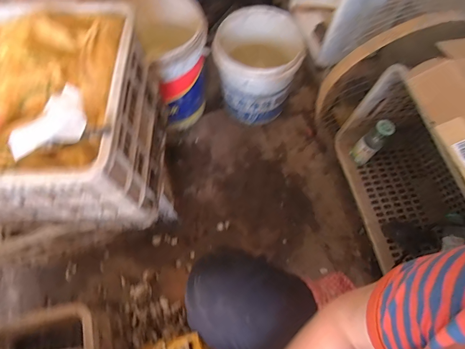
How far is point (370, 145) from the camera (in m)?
0.90
